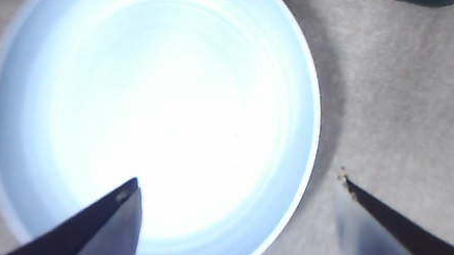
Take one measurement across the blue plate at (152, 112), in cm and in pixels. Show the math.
True size ≈ 19.7 cm
Edge pixels: (6, 34), (301, 197)
Size in pixels = √((301 − 6)² + (197 − 34)²) = 337 px
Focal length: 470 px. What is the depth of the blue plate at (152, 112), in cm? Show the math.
Depth = focal length × true size ÷ size in pixels = 470 × 19.7 ÷ 337 = 27.5 cm
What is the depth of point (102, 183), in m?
0.285
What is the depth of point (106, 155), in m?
0.285
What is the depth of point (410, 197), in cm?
24.7
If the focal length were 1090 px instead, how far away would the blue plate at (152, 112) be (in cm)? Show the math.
Depth = focal length × true size ÷ size in pixels = 1090 × 19.7 ÷ 337 = 63.7 cm
